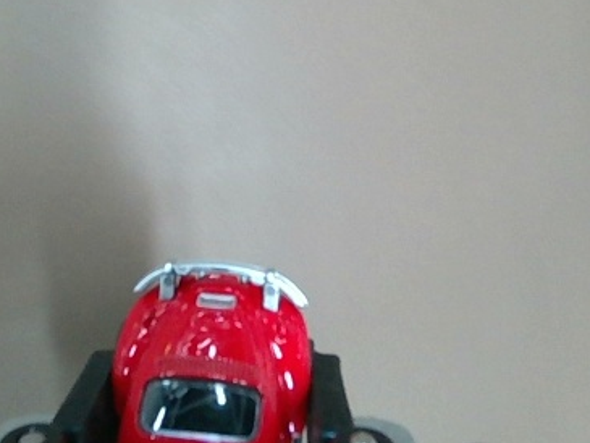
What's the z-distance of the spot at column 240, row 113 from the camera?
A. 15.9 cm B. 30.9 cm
B
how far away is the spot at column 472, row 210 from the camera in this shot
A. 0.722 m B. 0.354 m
B
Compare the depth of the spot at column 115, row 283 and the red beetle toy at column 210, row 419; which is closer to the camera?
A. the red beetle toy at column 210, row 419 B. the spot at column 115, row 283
A
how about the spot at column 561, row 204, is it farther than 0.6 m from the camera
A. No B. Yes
A
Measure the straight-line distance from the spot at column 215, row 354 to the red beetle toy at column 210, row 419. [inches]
0.5 in
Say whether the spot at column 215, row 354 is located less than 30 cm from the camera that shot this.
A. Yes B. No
A
